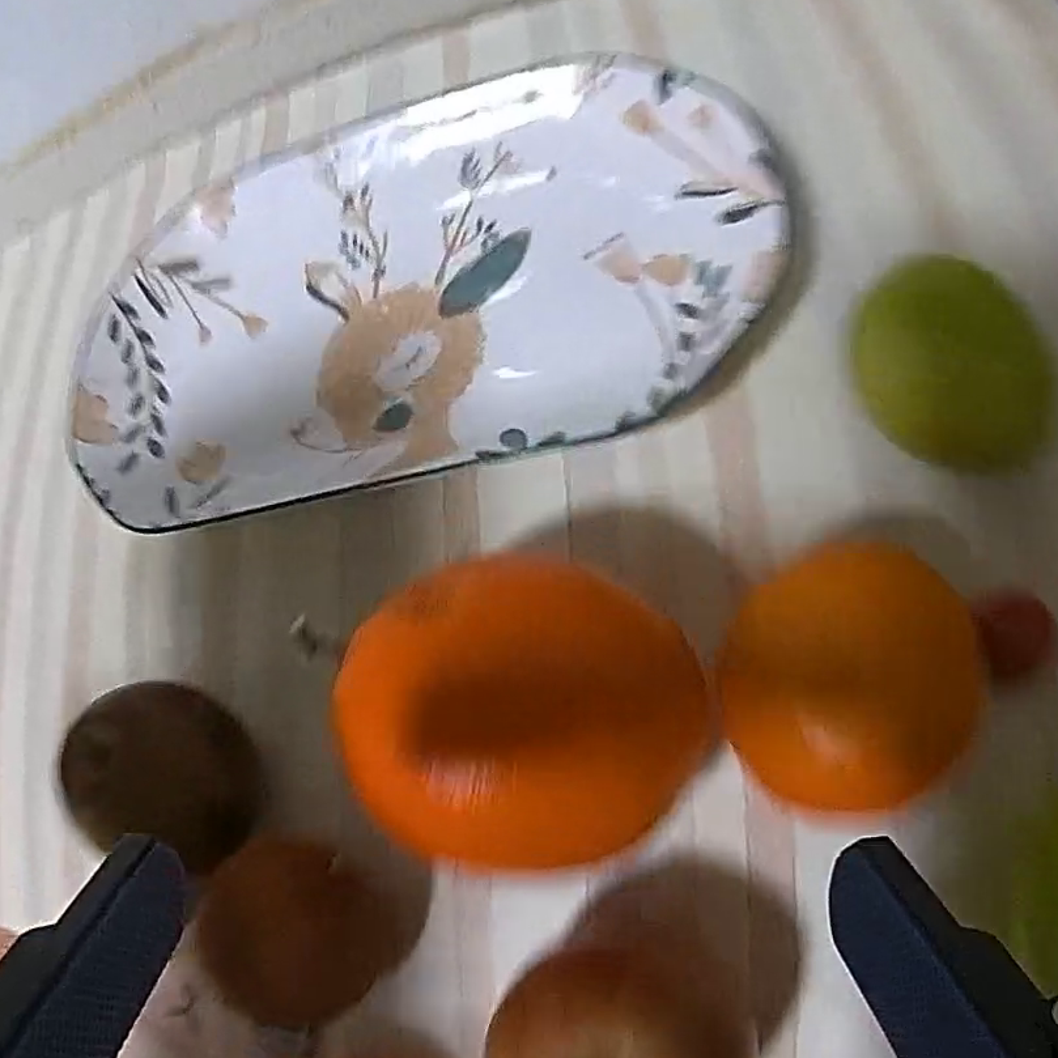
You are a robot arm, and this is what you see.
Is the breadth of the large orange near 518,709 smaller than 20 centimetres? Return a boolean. True
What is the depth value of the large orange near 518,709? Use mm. 158 millimetres.
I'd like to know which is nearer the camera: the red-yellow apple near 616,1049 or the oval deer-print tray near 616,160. The red-yellow apple.
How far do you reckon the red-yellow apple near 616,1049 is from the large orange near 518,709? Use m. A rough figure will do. 0.07 metres.
